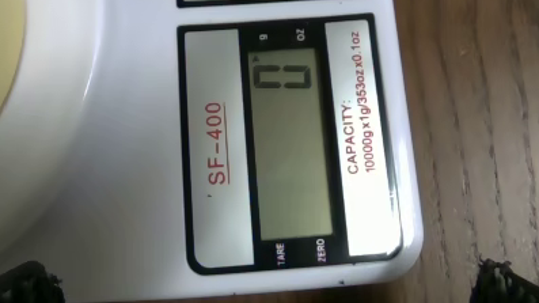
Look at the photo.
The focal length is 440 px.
width of the display in scene	2 centimetres.
the display depth estimate	12 centimetres.
the display long side	5 centimetres.
